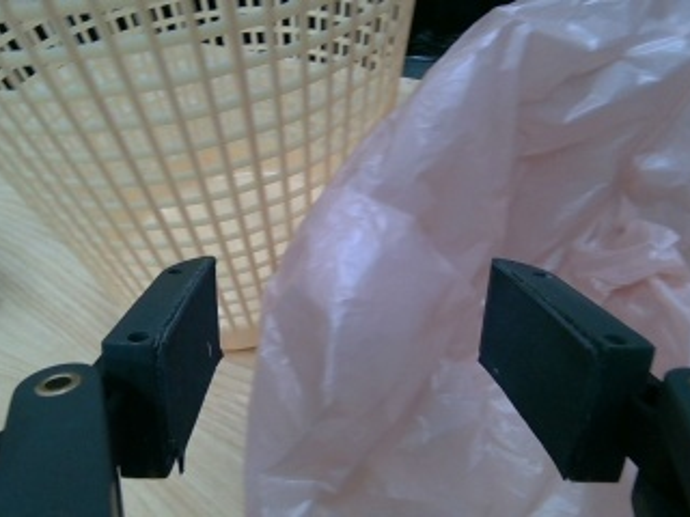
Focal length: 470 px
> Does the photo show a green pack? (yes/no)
no
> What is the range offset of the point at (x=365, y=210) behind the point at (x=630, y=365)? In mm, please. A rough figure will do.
87
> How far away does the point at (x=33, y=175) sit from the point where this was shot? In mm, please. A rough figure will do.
182
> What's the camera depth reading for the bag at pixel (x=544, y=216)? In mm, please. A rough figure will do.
239
